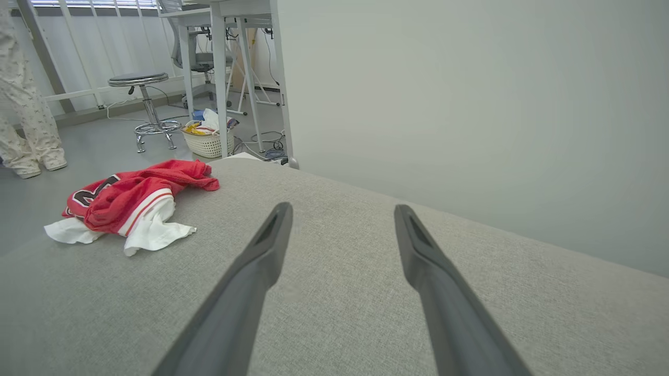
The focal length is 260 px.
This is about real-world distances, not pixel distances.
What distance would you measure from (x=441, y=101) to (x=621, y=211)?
38.0 centimetres

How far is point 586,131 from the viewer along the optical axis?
1.382ft

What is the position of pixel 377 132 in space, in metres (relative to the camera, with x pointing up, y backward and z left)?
(0.137, -0.656, -0.112)

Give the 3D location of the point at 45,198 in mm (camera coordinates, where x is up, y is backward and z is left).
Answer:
(-57, -1159, 1379)

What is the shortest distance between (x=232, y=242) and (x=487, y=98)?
51.4cm

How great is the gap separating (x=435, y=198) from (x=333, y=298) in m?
0.459

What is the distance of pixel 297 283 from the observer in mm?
284

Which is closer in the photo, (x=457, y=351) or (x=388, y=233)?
(x=457, y=351)

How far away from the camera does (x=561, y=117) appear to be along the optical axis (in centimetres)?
43.2

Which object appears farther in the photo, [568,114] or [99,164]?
[99,164]

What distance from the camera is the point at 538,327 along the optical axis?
0.235 m

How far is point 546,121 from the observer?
17.57 inches

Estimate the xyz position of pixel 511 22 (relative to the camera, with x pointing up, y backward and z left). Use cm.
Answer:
(27.4, -41.4, -29.6)

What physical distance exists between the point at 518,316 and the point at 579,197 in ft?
1.222

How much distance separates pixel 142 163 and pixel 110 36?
1.716 meters

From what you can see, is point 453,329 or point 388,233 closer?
point 453,329

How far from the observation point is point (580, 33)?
0.372 metres

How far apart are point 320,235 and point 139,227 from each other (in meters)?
0.240

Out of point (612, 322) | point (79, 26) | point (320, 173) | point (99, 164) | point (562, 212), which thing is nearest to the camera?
point (612, 322)

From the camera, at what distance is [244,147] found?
1.631m

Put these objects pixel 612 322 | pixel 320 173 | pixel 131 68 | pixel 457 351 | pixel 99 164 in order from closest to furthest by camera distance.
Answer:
pixel 457 351
pixel 612 322
pixel 320 173
pixel 99 164
pixel 131 68

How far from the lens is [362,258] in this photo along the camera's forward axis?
31.3 cm

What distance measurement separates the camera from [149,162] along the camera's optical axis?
1.476 m
